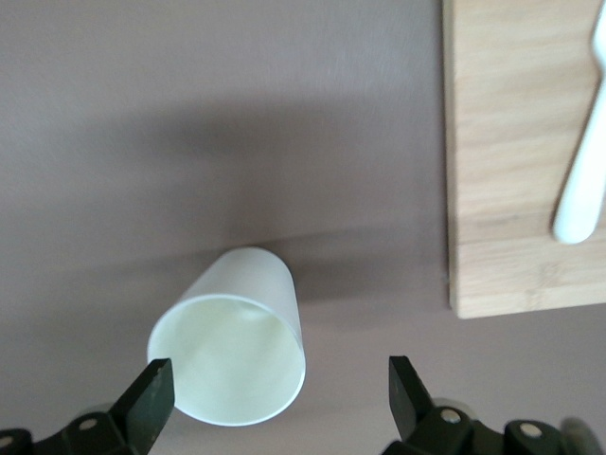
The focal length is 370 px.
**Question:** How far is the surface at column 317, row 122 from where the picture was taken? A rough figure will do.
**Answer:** Roughly 212 mm

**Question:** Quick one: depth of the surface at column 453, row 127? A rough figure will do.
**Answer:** Roughly 203 mm

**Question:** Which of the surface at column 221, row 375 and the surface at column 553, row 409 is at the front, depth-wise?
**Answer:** The surface at column 221, row 375

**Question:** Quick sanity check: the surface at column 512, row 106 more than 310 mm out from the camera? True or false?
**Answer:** False

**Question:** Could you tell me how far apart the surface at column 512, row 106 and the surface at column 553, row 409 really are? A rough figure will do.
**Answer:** Roughly 236 mm

